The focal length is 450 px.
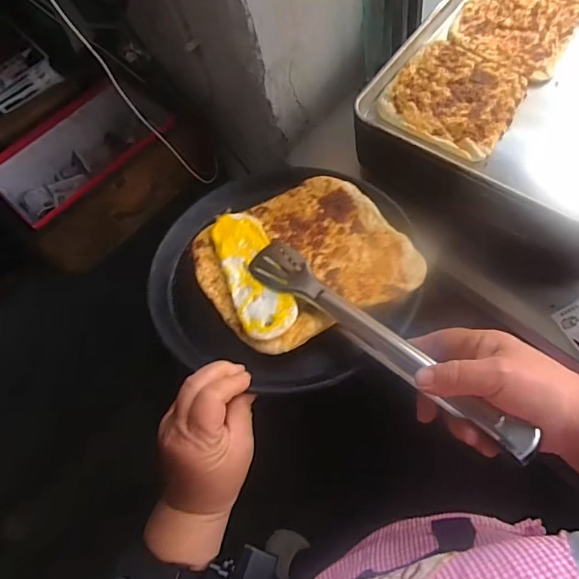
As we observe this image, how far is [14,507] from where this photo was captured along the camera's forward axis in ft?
3.980

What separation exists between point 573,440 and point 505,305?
0.364 metres

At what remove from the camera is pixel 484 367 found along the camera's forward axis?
0.286 m

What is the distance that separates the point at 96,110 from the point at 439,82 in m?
0.637

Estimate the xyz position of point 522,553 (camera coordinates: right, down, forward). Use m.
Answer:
(0.132, 0.148, 0.251)

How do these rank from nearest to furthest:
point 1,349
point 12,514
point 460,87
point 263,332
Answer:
point 263,332 < point 460,87 < point 1,349 < point 12,514

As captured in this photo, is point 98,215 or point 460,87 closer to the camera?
point 460,87

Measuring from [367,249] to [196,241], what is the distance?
17.6 centimetres

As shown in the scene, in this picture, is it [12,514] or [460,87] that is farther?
[12,514]

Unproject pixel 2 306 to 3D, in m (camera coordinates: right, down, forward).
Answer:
(-0.549, 0.027, 0.972)

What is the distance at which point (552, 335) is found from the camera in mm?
569

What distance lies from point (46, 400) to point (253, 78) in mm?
937

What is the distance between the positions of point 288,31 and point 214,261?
1.266 ft

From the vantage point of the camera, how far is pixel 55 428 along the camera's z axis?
1.243 m

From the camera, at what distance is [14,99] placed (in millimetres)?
792

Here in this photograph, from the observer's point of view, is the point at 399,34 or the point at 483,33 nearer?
the point at 483,33

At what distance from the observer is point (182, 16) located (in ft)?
2.190

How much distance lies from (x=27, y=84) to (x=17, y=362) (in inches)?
23.59

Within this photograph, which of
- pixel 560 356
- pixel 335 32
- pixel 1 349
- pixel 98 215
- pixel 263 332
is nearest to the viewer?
pixel 263 332

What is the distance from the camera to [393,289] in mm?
395

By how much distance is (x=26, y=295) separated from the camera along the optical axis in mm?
1019

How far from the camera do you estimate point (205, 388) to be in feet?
1.149

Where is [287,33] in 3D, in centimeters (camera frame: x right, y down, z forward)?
(-0.1, -36.7, 63.0)
